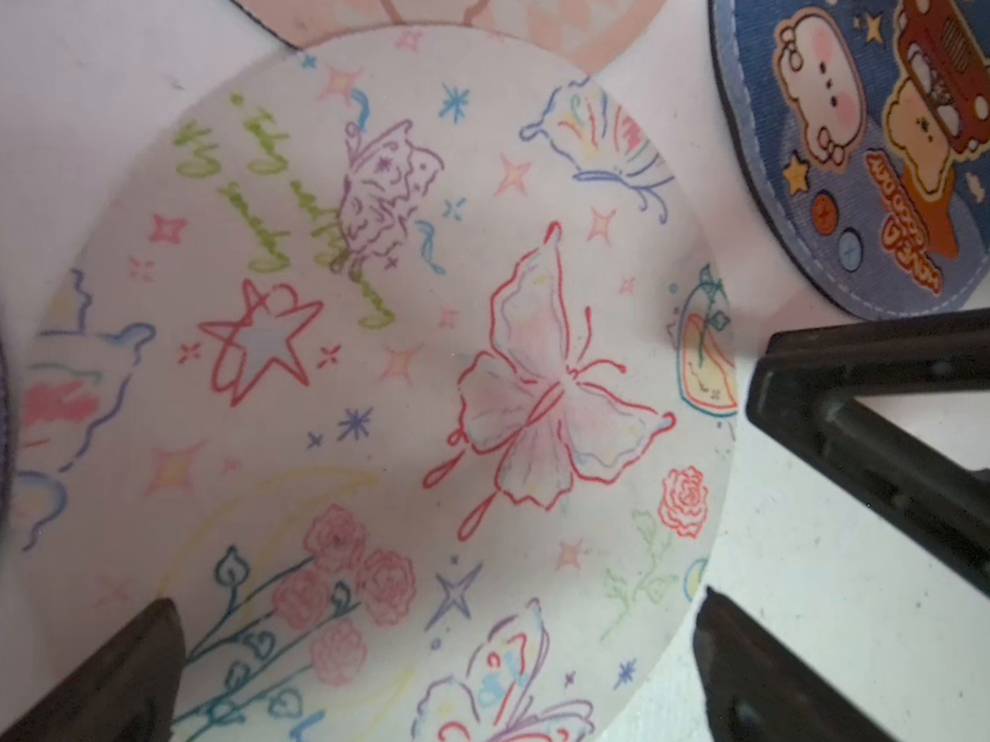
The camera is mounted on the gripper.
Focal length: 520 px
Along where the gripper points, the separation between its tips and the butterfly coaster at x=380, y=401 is 38 mm.
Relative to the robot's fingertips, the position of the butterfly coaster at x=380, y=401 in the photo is higher.
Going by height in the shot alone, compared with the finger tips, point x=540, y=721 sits lower.
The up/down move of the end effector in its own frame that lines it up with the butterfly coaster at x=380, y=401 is 20 mm up.
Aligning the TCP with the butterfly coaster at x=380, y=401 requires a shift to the left.
